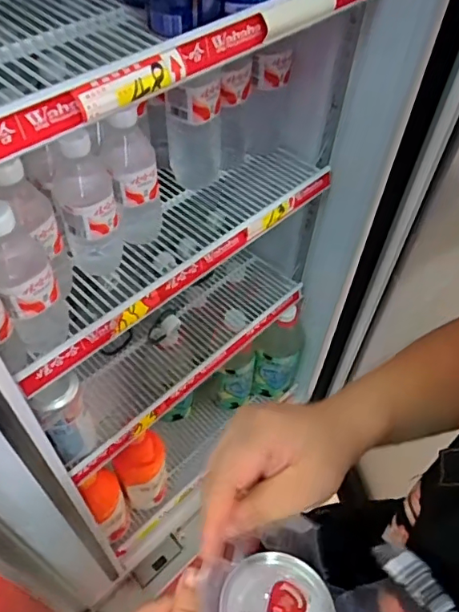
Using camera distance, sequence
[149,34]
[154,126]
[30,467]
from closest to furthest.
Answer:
[149,34], [30,467], [154,126]

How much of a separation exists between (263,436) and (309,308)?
2.521 feet

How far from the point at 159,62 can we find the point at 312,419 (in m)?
0.286

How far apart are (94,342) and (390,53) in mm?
508

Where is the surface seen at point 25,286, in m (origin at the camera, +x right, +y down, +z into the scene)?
(-0.184, -0.017, 0.455)

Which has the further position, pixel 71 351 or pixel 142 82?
pixel 71 351

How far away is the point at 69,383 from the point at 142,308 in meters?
0.138

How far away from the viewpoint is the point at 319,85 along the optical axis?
65.9 cm

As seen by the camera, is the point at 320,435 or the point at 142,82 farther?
the point at 142,82

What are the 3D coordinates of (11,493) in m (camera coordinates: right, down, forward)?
(-0.217, 0.186, 0.503)

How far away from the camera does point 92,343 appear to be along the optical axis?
54.5 cm

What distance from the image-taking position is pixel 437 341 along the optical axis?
1.242 ft

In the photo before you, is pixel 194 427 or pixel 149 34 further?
pixel 194 427

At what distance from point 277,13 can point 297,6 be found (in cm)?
3.0

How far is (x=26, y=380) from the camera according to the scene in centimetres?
50.2

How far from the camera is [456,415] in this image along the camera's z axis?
0.364 meters

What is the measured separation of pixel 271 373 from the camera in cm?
100.8

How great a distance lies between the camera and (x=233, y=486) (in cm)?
26.9

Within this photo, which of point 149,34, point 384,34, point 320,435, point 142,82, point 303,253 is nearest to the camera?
point 320,435

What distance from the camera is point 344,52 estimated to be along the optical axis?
1.999 ft

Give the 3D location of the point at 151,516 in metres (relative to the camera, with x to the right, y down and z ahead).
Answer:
(-0.145, 0.393, 0.946)

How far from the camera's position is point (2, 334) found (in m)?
0.463

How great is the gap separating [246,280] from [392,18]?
0.478 meters
